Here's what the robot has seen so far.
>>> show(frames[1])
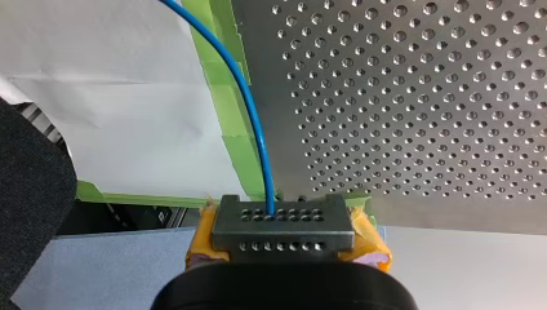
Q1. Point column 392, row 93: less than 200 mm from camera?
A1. nope

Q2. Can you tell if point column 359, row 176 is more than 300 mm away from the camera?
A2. yep

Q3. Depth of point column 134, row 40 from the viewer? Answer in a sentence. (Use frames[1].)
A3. It's 359 mm away.

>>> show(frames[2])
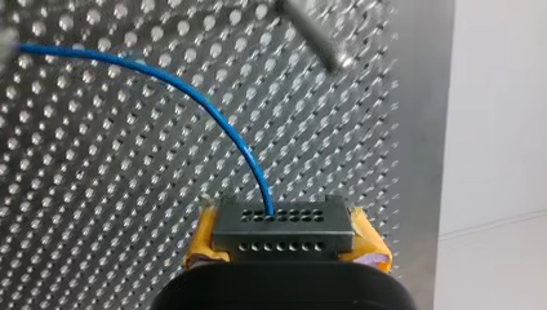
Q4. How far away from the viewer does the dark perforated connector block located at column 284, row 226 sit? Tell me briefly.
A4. Somewhere near 114 mm.

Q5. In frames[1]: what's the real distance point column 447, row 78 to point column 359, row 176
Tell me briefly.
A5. Straight line: 146 mm.

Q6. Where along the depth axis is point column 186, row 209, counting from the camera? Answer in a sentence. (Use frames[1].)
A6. I'd say 1139 mm.

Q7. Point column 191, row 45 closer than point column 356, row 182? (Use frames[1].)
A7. yep

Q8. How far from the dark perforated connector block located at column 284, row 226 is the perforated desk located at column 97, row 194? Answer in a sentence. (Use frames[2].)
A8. The distance is about 294 mm.

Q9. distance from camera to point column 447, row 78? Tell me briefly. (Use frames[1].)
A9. Depth: 313 mm.

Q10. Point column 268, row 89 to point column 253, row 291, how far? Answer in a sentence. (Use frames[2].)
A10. The distance is about 263 mm.

